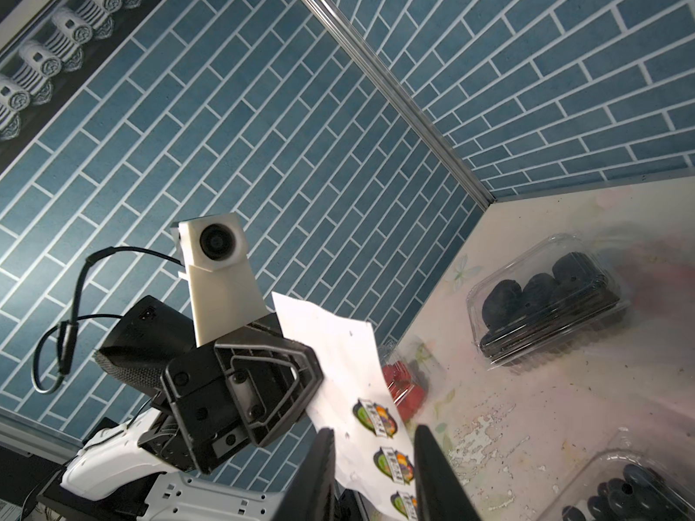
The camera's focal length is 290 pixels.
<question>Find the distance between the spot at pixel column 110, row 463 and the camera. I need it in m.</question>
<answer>0.33 m</answer>
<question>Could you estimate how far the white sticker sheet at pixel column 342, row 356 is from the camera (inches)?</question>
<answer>5 in</answer>
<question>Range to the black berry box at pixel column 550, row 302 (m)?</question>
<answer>0.38 m</answer>
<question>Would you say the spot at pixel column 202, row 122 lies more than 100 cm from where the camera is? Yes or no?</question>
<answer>no</answer>
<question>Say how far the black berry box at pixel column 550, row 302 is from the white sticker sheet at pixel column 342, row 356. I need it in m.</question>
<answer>0.38 m</answer>
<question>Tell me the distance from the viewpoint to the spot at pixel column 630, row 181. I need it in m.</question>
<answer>0.50 m</answer>
